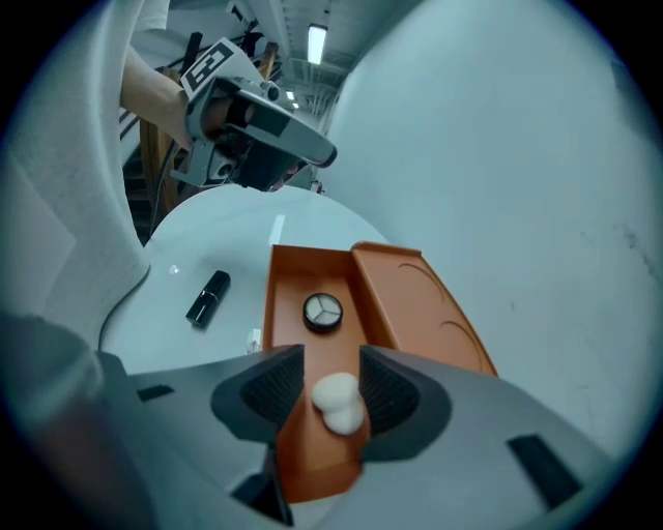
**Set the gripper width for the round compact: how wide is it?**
About 1.8 inches

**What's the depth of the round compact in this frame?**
About 7.2 inches

